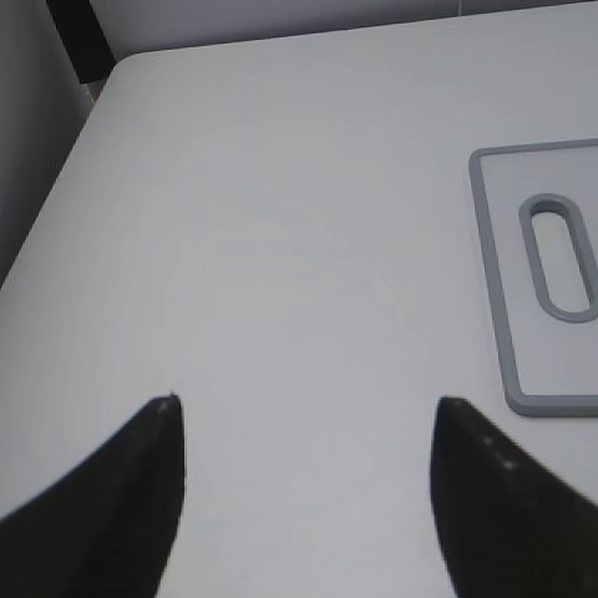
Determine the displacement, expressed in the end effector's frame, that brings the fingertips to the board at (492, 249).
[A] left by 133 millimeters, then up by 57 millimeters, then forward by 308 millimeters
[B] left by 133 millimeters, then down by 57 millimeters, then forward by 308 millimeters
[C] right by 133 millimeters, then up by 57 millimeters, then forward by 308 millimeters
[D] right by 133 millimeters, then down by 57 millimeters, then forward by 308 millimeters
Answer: [D] right by 133 millimeters, then down by 57 millimeters, then forward by 308 millimeters
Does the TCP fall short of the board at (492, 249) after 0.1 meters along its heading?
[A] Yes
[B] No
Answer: [A] Yes
